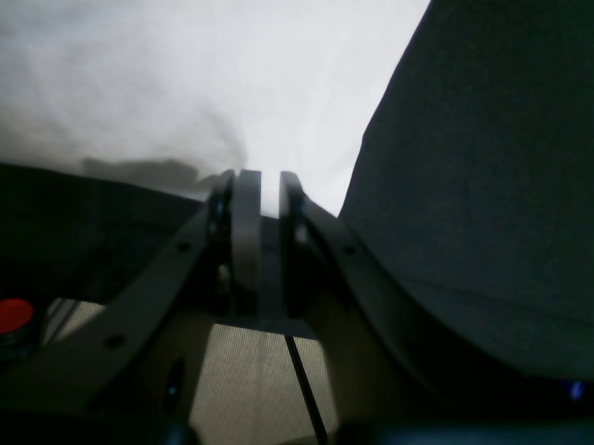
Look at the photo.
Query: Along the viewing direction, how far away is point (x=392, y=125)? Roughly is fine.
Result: 19 centimetres
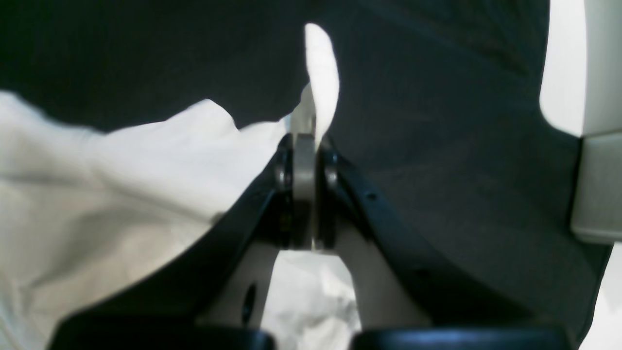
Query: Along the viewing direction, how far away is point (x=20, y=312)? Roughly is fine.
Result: 18 centimetres
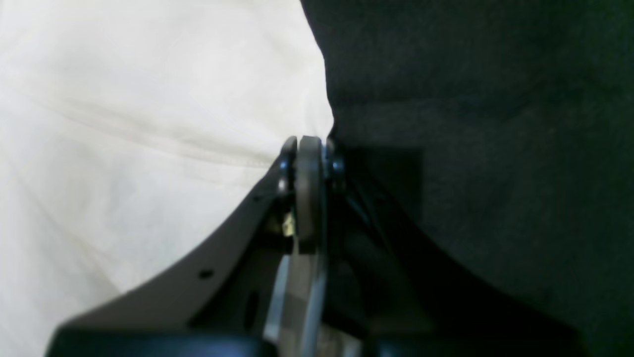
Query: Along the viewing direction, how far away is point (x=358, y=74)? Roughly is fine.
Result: 12 centimetres
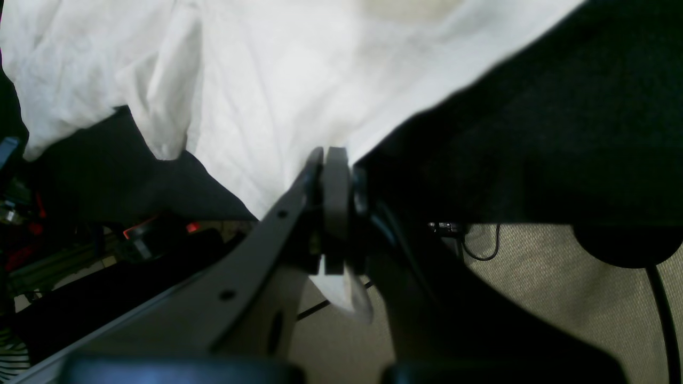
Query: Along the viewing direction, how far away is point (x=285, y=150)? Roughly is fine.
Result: 13 centimetres
